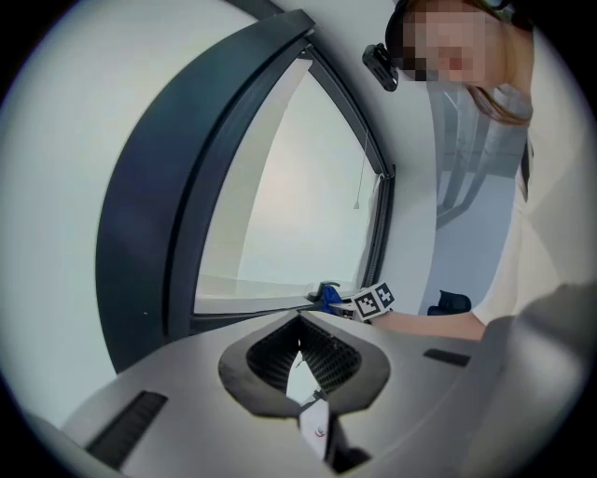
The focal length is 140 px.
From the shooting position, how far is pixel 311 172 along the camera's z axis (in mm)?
394

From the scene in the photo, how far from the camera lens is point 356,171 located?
60.1cm

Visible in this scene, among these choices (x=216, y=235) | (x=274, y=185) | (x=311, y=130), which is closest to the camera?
(x=216, y=235)

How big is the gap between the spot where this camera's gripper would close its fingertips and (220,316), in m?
0.194

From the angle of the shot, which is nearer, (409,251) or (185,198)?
(185,198)

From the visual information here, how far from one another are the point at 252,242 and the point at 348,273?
0.528 m

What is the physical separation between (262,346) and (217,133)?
22.6cm

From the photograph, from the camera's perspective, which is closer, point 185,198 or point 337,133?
point 185,198

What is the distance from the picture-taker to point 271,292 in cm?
35.7

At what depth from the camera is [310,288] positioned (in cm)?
46.7

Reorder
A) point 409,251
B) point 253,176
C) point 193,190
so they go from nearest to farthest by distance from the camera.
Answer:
1. point 193,190
2. point 253,176
3. point 409,251

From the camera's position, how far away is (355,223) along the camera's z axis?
64.5 centimetres

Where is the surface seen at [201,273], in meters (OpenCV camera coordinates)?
(-0.177, 0.061, 0.229)

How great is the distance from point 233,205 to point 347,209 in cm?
46.3

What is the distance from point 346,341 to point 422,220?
2.890 feet

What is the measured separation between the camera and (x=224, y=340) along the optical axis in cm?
6.2

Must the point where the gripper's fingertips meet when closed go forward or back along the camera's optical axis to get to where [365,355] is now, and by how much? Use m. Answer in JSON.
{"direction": "back", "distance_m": 0.059}

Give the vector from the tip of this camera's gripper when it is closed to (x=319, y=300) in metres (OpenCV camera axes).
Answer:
(0.063, 0.143, 0.329)

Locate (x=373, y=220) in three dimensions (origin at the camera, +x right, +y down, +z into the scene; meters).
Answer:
(0.438, -0.113, 0.754)

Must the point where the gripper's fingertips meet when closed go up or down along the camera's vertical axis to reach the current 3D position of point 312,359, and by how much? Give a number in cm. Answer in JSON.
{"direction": "down", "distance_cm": 3.5}

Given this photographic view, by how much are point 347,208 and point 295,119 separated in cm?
38.7

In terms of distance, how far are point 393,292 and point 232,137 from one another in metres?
0.889

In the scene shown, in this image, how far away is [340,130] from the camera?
18.65 inches

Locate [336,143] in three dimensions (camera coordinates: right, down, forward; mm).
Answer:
(146, -369, 464)

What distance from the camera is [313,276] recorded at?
1.544 ft

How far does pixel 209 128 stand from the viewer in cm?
12.3
